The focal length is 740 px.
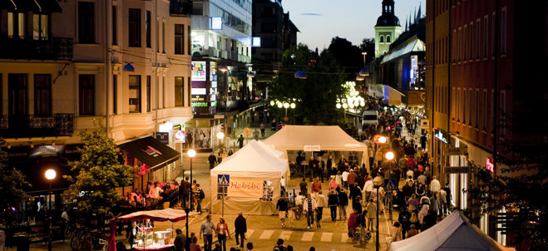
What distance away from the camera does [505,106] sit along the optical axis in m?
25.9

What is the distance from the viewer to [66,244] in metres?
26.5

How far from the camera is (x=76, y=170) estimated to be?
29.2 m

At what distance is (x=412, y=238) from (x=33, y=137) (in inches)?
644

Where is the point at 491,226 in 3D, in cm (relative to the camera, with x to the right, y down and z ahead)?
(753, 351, 2580)

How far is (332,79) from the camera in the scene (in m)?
72.3

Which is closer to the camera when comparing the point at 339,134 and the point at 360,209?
the point at 360,209

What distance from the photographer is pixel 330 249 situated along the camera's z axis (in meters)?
26.3

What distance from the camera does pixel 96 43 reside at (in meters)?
31.2

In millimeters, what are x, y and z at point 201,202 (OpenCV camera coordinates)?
(-3574, 3800, 36719)

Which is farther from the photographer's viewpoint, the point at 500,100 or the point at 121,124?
the point at 121,124

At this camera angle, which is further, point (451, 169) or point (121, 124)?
point (121, 124)

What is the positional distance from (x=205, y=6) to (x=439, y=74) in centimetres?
3118

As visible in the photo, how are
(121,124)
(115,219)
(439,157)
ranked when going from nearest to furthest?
(115,219) < (121,124) < (439,157)

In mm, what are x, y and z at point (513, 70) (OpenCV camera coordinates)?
(7863, -1816, 24406)

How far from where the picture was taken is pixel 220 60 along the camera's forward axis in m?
72.4

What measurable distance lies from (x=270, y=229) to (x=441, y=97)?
56.9ft

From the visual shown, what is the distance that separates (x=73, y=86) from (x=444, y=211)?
53.8 feet

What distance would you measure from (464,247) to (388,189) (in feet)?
37.7

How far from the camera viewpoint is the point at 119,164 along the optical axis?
2669cm

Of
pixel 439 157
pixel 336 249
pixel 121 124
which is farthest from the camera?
pixel 439 157

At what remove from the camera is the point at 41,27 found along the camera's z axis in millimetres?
29469

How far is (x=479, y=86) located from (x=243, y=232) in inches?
469
